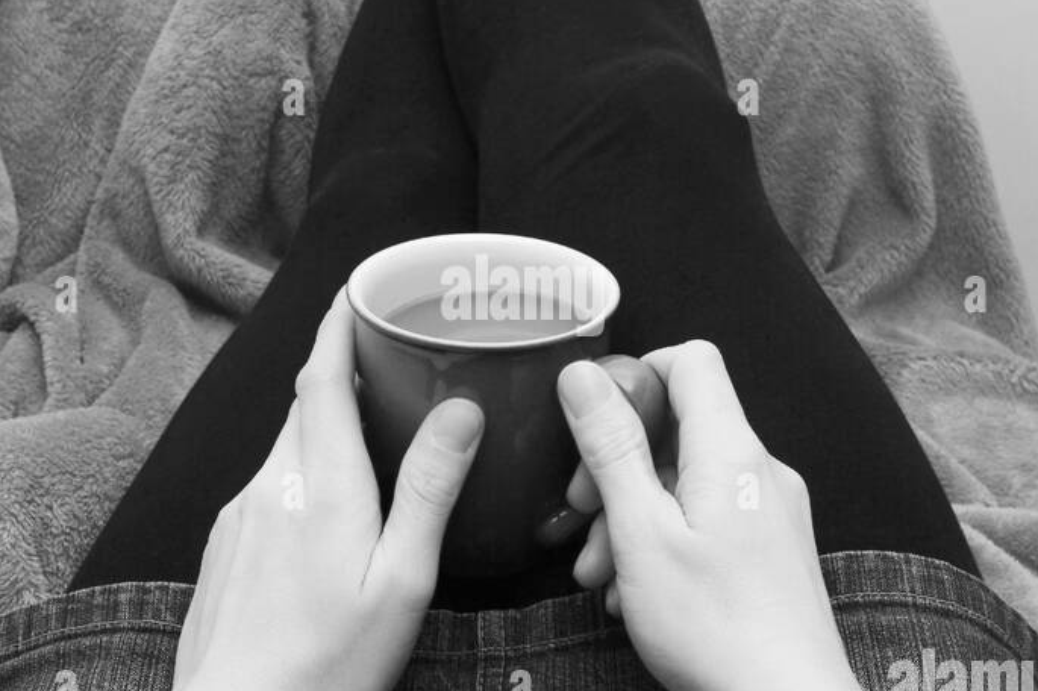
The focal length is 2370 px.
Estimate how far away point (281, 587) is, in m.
0.700
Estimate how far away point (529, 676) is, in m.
0.724
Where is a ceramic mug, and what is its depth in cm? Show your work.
Location: (482, 359)
Edges: (470, 232), (499, 573)
Apparent size = √((499 − 470)² + (573 − 232)²) = 342 px
Physical size ≈ 10.4 cm
Distance = focal length × physical size ÷ apparent size = 2370 × 10.4 ÷ 342 = 72.1 cm
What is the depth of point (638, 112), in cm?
88.3
